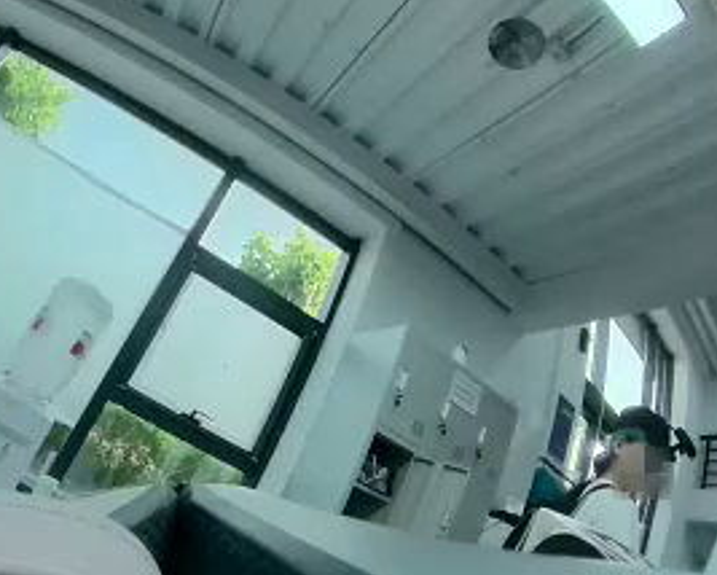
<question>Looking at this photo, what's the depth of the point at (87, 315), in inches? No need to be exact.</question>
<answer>51</answer>
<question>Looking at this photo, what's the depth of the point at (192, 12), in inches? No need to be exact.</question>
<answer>77</answer>
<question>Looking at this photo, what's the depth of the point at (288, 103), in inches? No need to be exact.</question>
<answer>93</answer>
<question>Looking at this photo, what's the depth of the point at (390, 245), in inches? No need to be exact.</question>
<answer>108</answer>
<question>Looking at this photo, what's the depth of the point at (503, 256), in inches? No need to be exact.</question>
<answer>126</answer>
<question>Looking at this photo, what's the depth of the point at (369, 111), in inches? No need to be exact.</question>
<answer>95</answer>
